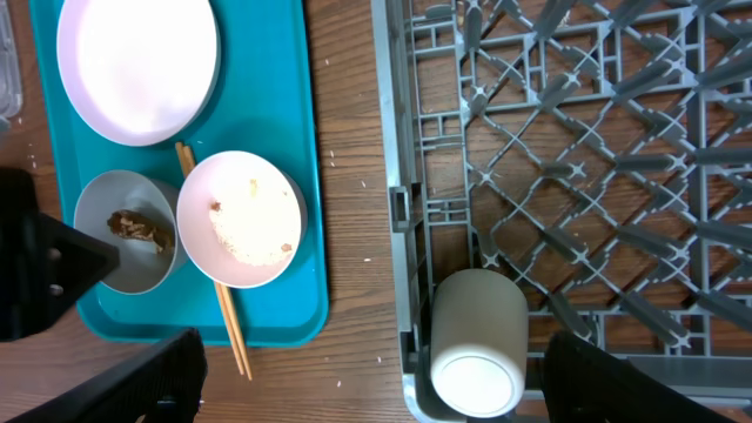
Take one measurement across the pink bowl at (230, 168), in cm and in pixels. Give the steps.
True size ~ 11.5 cm
Edge pixels: (210, 276), (267, 162)
Size in pixels = sqrt((267 - 210)**2 + (276 - 162)**2) = 127 px
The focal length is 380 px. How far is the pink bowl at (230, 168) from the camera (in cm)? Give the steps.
Distance = focal length * true size / size in pixels = 380 * 11.5 / 127 = 34.4 cm
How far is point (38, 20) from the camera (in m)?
0.397
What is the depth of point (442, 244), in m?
0.332
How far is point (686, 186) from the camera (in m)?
0.280
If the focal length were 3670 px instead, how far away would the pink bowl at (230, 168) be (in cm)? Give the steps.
Distance = focal length * true size / size in pixels = 3670 * 11.5 / 127 = 332.3 cm
